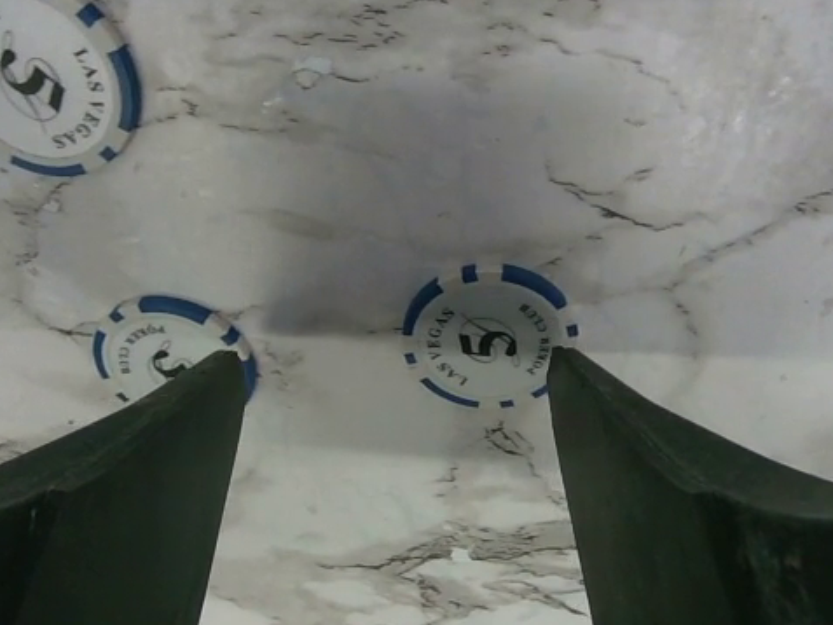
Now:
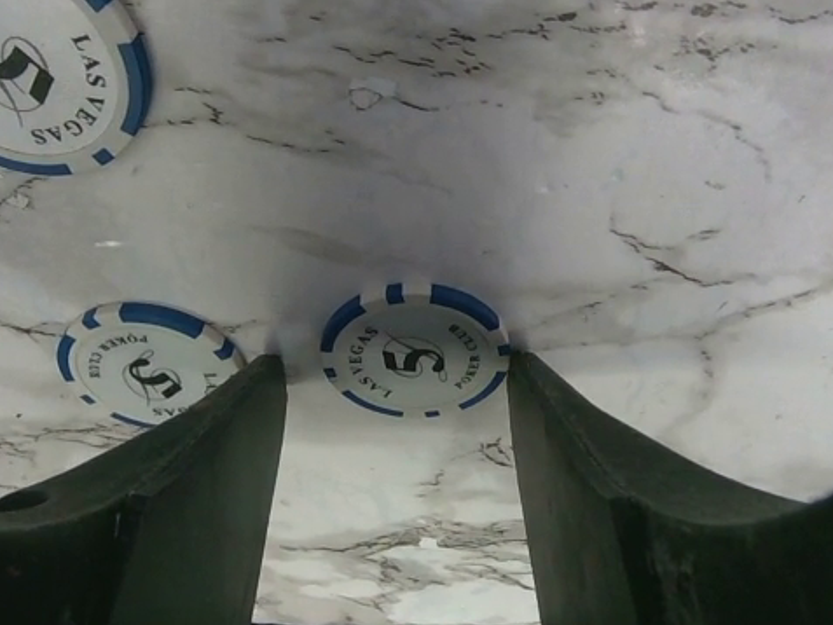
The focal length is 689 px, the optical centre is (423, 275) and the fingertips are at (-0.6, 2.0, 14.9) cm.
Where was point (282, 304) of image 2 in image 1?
[275, 287]
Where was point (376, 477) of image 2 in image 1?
[394, 475]
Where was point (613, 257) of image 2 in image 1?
[560, 208]
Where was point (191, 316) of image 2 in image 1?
[199, 306]
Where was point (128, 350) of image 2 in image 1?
[149, 341]
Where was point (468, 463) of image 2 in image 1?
[478, 453]
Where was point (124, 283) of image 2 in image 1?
[141, 277]
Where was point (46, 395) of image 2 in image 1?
[90, 398]
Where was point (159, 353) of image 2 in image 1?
[175, 343]
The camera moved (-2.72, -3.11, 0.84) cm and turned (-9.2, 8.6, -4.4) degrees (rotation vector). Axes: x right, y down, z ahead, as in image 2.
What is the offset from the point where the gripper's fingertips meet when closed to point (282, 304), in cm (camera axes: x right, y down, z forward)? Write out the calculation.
Match in image 1: (275, 287)
Lens distortion: small
Without the rotation = (275, 287) rotated by (9.2, -8.6, 4.4) degrees = (164, 157)
Parallax in y = 157 - 304 = -147 px
Pixels from centre = 157 - 275 = -118 px
Depth = (focal length * move down - pixels from centre * move ahead) / parallax = (689 * (-3.11) - (-118) * 0.84) / (-147) = (-2142.79 - (-99.12)) / (-147) = -2043.67 / (-147) = 13.9 cm
Right of the camera = (x - centre x) * depth / focal length = (282 - 423) * 13.9 / 689 = -2.8 cm
Down from the camera = (y - centre y) * depth / focal length = (304 - 275) * 13.9 / 689 = 0.6 cm
From the fingertips = (right, down, depth) - fingertips = (-2.8, 0.6, 13.9) - (-0.6, 2.0, 14.9) = (-2.2, -1.4, -1.0) cm
Between the fingers? maybe
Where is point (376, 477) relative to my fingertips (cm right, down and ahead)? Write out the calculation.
Match in image 1: (394, 475)
Lens distortion: small
Without the rotation = (394, 475) rotated by (9.2, -8.6, 4.4) degrees = (281, 355)
Parallax in y = 355 - 477 = -122 px
Pixels from centre = 355 - 275 = 80 px
Depth = (focal length * move down - pixels from centre * move ahead) / parallax = (689 * (-3.11) - 80 * 0.84) / (-122) = (-2142.79 - 67.2) / (-122) = -2209.99 / (-122) = 18.1 cm
Right of the camera = (x - centre x) * depth / focal length = (376 - 423) * 18.1 / 689 = -1.2 cm
Down from the camera = (y - centre y) * depth / focal length = (477 - 275) * 18.1 / 689 = 5.3 cm
From the fingertips = (right, down, depth) - fingertips = (-1.2, 5.3, 18.1) - (-0.6, 2.0, 14.9) = (-0.6, 3.3, 3.2) cm
Between the fingers? no
